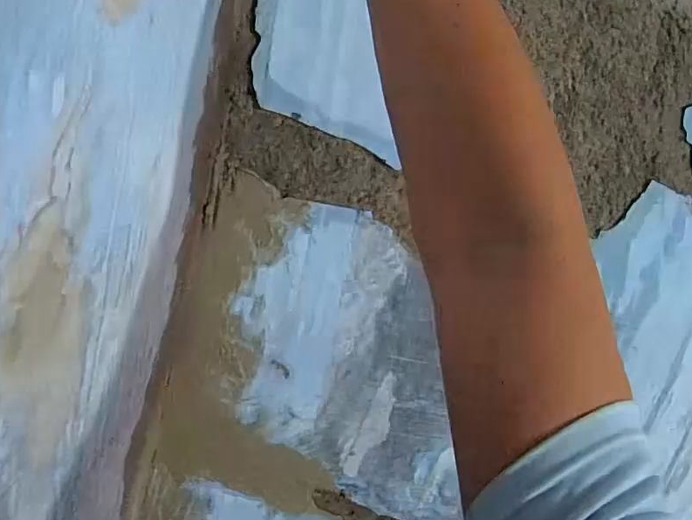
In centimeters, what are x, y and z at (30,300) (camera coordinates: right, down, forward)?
(-12.5, 1.8, 18.8)

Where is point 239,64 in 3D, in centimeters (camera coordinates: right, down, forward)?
(-9.3, -18.2, 47.3)

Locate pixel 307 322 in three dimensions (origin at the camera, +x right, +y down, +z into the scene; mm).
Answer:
(-38, 62, 539)

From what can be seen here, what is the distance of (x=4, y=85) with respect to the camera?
5.27 inches

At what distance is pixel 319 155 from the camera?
19.86 inches

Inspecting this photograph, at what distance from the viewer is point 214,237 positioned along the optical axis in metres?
0.51

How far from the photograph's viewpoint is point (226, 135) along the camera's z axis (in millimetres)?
490

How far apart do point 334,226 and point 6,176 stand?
38.2 centimetres

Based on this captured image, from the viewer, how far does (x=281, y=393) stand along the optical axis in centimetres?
55.6

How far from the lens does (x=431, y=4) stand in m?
0.25

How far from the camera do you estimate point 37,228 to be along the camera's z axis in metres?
0.18

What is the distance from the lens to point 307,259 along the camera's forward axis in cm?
52.3

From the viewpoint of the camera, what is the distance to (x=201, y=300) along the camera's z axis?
0.53 metres
